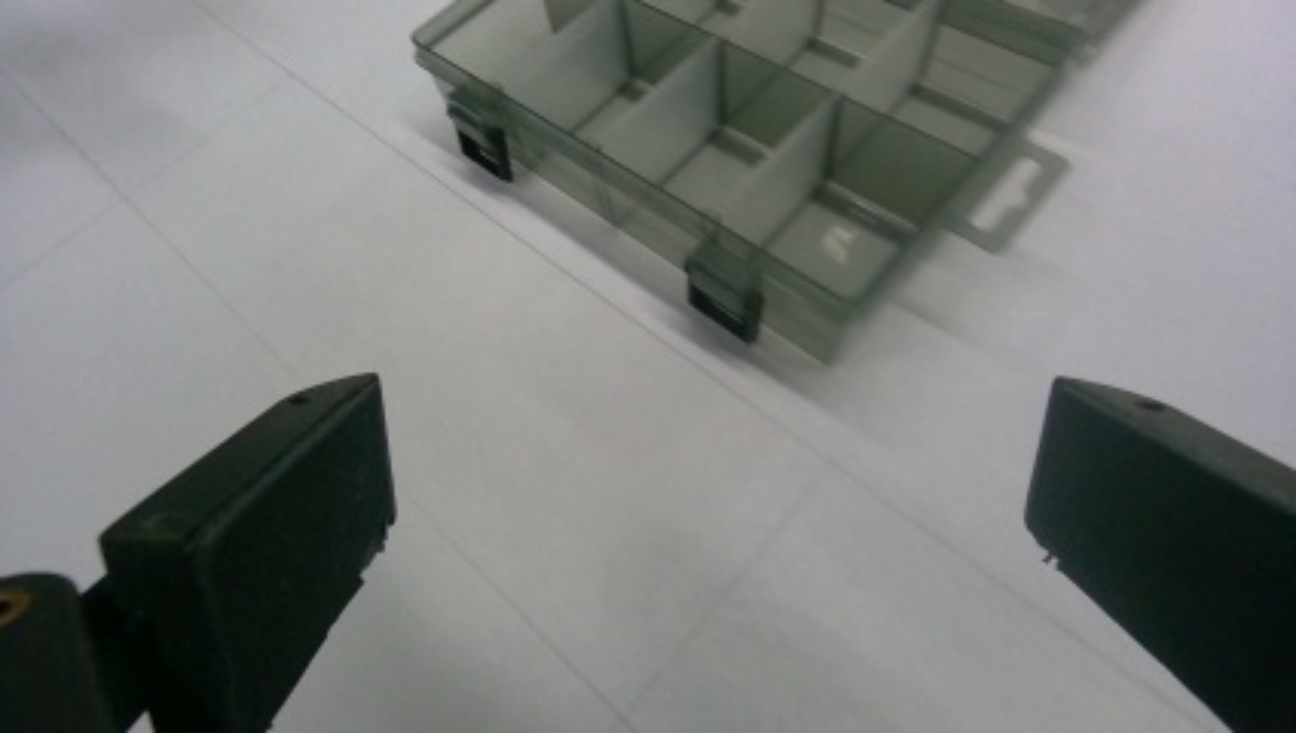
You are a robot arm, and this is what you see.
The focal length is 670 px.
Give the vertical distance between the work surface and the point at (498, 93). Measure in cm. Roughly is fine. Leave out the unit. 4
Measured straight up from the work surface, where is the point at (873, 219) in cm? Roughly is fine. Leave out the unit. 0
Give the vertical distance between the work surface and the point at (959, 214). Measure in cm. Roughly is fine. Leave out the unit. 4
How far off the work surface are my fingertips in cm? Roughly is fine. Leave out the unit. 9
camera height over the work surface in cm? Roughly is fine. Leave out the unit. 20
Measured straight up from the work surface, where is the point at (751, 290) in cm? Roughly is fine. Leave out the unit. 3
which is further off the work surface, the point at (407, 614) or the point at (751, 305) point at (751, 305)
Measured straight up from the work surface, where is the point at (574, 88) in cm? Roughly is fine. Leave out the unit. 2
